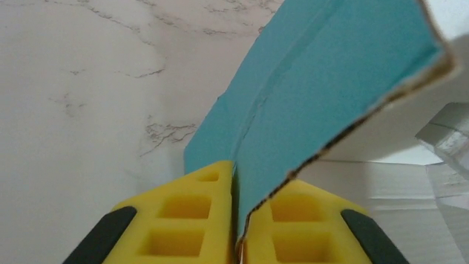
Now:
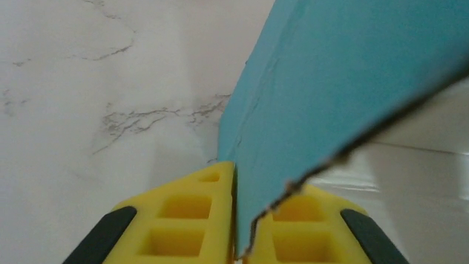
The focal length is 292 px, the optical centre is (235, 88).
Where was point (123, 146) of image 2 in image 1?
[163, 152]
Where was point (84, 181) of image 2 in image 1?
[135, 178]
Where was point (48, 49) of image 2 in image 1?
[98, 63]
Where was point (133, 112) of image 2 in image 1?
[169, 125]
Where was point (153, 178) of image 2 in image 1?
hidden
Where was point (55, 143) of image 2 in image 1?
[109, 144]
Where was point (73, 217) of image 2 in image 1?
hidden
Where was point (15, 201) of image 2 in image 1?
[81, 190]
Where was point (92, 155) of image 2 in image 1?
[139, 157]
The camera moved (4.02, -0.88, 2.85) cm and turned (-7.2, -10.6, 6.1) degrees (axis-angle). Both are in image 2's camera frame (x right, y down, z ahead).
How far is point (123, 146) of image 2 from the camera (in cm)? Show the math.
Same point in image 1: (163, 152)
Lens distortion: small
Corrected for the turn = (163, 152) rotated by (7.2, 10.6, -6.1) degrees = (224, 117)
Disparity in x = 224 - 123 = 101 px
Pixels from centre = 224 - 235 = -11 px
Depth = (focal length · move right - pixels from centre · move ahead) / disparity = (292 · 4.02 - (-11) · 2.85) / 101 = (1173.84 - (-31.35)) / 101 = 1205.19 / 101 = 11.9 cm
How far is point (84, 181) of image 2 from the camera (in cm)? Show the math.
Same point in image 1: (135, 178)
Lens distortion: small
Corrected for the turn = (135, 178) rotated by (7.2, 10.6, -6.1) degrees = (202, 143)
Disparity in x = 202 - 84 = 118 px
Pixels from centre = 202 - 235 = -33 px
Depth = (focal length · move right - pixels from centre · move ahead) / disparity = (292 · 4.02 - (-33) · 2.85) / 118 = (1173.84 - (-94.05)) / 118 = 1267.89 / 118 = 10.7 cm
